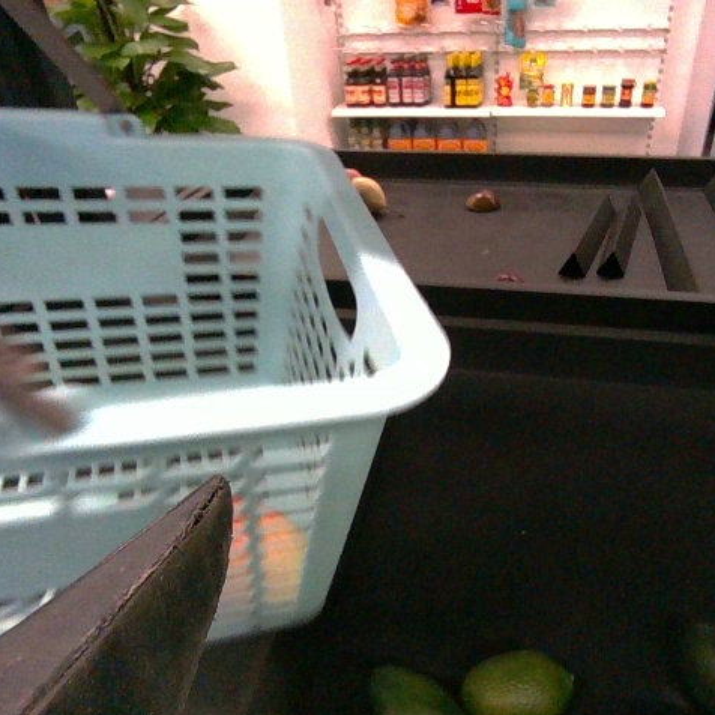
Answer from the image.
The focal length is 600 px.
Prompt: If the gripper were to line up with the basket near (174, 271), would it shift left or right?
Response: Looks like left.

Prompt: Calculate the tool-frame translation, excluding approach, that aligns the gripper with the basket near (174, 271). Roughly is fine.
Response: Move the gripper 18 cm left and 8 cm down.

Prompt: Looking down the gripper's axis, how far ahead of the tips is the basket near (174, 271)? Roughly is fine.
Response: It's 30 cm.

